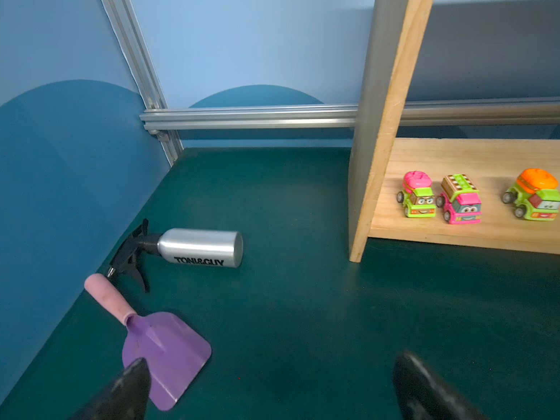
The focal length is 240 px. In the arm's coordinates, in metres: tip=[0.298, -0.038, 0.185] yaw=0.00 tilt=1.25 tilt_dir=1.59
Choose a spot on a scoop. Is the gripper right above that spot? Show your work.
Scoop: at (168, 358)
Spot straight below the gripper: below the picture
Error right in the picture ≈ -0.112 m
Error up in the picture ≈ 0.057 m
Picture right, in the arm's axes = (cos(yaw), sin(yaw)) = (cos(0.00), sin(0.00)) = (1.000, 0.000)
Picture up, in the arm's axes = (-sin(yaw), cos(yaw)) = (0.000, 1.000)
Move = error right · picture right + error up · picture up = -0.112 · (1.000, 0.000) + 0.057 · (0.000, 1.000) = (-0.112, 0.057) m
Target = tip + move = (0.298, -0.038) + (-0.112, 0.057) = (0.186, 0.019) m
Distance to move = √((-0.112)² + 0.057²) = 0.126 m
Lined up (within 0.02 m)? 0.126 ≥ 0.02, so no
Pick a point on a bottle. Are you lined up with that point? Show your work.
Bottle: at (200, 245)
Spot straight below the gripper: below the picture
Error right in the picture ≈ -0.094 m
Error up in the picture ≈ 0.173 m
Picture right, in the arm's axes = (cos(yaw), sin(yaw)) = (cos(0.00), sin(0.00)) = (1.000, 0.000)
Picture up, in the arm's axes = (-sin(yaw), cos(yaw)) = (0.000, 1.000)
Move = error right · picture right + error up · picture up = -0.094 · (1.000, 0.000) + 0.173 · (0.000, 1.000) = (-0.094, 0.173) m
Target = tip + move = (0.298, -0.038) + (-0.094, 0.173) = (0.204, 0.135) m
Distance to move = √((-0.094)² + 0.173²) = 0.197 m
Lined up (within 0.02 m)? 0.197 ≥ 0.02, so no
